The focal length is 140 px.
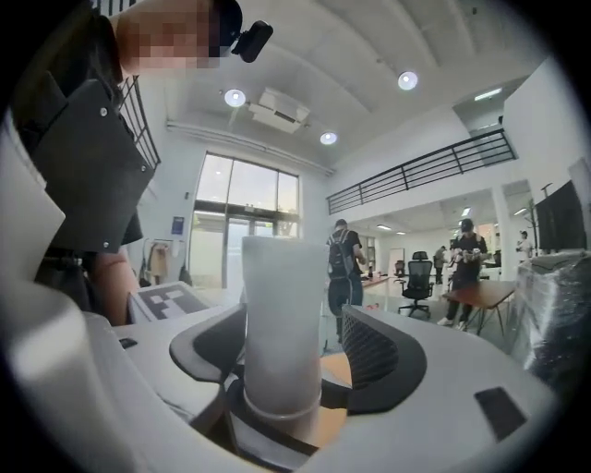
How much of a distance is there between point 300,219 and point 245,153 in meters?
3.864

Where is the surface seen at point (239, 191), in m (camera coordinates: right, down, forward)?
(-2.263, -1.764, 5.326)

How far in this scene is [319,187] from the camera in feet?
23.942

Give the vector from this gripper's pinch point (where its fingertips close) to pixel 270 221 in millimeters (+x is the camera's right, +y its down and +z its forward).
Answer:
(-1082, -646, 5874)

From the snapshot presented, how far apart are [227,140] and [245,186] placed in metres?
1.979

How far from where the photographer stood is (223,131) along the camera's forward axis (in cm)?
429.2

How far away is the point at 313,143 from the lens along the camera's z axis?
21.326ft

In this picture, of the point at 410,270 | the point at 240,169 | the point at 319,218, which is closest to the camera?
the point at 410,270

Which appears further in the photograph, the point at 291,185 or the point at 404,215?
the point at 291,185

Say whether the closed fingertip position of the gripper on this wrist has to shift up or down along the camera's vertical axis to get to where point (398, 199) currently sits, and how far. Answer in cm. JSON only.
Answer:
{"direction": "up", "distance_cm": 135.1}

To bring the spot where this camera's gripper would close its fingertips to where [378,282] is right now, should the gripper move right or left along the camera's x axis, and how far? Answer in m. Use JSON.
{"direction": "right", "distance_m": 1.794}

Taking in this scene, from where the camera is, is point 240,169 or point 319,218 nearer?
point 240,169

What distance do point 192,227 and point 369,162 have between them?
7.590 metres

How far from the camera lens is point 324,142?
5298mm

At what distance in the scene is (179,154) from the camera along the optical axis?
3.838m

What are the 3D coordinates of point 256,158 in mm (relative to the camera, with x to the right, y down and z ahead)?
(-1705, -3361, 5551)

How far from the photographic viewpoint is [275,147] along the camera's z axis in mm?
5553

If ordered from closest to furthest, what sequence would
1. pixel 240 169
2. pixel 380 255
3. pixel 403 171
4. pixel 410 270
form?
pixel 410 270
pixel 403 171
pixel 240 169
pixel 380 255

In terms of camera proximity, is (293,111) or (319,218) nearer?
(293,111)

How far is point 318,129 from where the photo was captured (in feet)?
18.428

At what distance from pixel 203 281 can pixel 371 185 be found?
7545 millimetres

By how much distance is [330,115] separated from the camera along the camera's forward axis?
15.958 ft

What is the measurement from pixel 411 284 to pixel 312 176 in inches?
254.56

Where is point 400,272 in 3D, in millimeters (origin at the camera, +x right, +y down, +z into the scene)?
(6141, 2175, 6849)

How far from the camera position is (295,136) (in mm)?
6003

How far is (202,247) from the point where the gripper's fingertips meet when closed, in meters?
5.435

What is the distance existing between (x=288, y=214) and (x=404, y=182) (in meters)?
4.964
